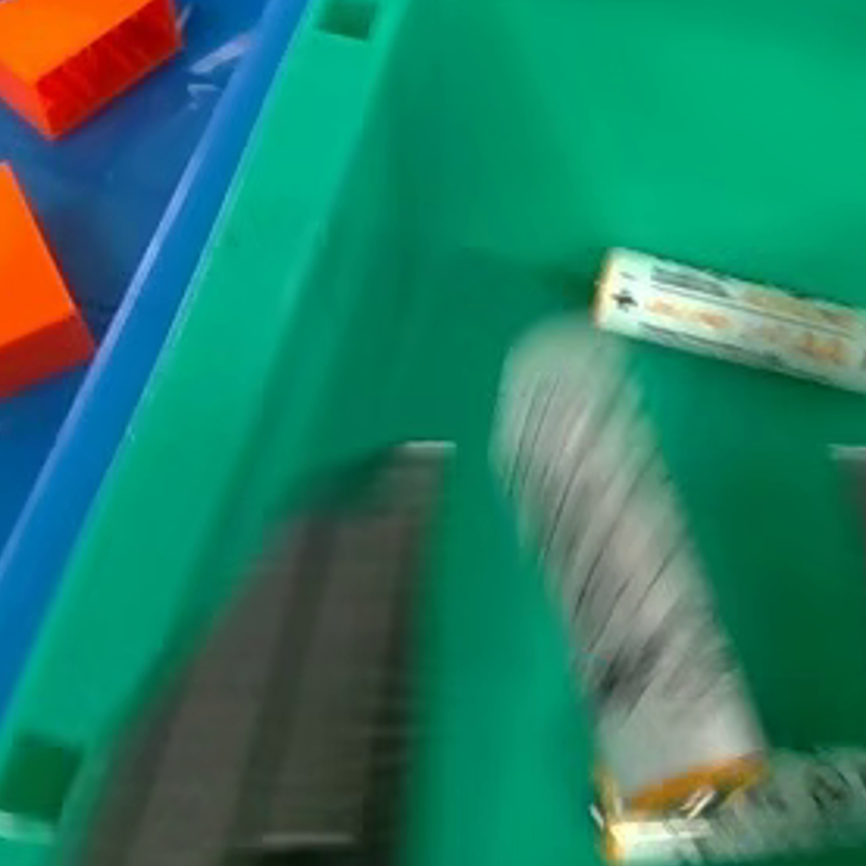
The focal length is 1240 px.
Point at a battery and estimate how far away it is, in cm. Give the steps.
Pixel: (654, 301)
Endpoints: (736, 359), (754, 287)
Apparent size = sqrt((754 - 736)**2 + (359 - 287)**2) = 74 px
True size ~ 1.2 cm
Depth = focal length * true size / apparent size = 1240 * 1.2 / 74 = 20.1 cm
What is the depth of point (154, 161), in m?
0.219
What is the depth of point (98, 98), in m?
0.221
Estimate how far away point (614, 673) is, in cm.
16.1
